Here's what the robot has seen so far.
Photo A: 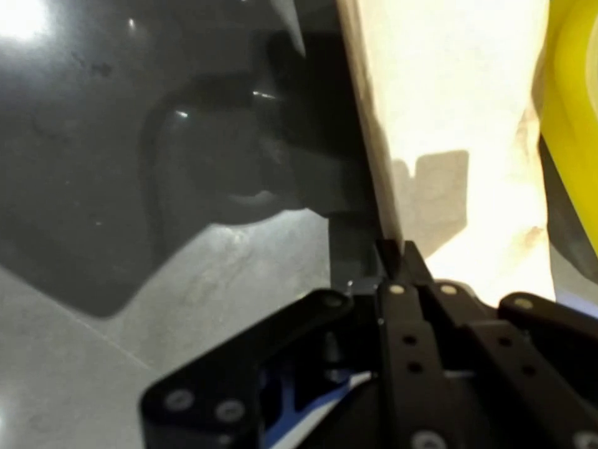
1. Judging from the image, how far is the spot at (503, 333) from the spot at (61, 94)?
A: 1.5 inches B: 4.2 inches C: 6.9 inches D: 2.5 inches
C
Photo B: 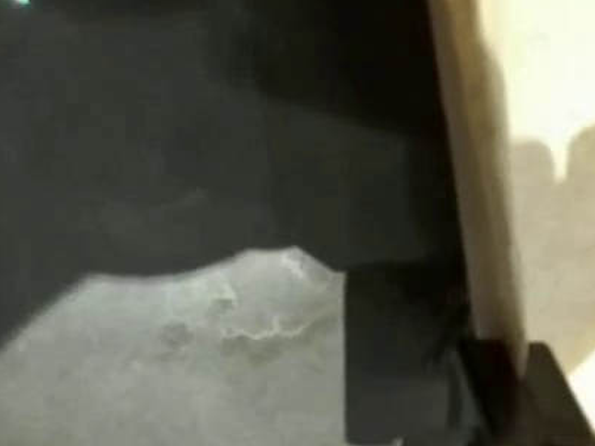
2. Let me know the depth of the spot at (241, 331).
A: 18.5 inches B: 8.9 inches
B
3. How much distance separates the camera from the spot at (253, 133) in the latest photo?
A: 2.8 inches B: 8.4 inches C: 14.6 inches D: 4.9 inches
B
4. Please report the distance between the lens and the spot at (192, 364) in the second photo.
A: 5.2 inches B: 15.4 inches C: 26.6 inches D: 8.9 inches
D
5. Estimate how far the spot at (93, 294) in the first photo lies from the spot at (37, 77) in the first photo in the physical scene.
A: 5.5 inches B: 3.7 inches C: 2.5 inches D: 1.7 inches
B
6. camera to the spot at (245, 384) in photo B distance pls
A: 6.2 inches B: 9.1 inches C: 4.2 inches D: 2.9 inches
B
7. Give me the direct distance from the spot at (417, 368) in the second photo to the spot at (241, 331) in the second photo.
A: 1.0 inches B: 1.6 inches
B
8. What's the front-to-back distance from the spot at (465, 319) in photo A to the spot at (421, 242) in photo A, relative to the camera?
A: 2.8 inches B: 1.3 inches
A
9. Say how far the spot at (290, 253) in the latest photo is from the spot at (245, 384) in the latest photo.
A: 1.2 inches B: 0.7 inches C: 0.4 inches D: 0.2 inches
A
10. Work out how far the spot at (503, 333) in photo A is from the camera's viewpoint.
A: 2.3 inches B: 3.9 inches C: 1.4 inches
B
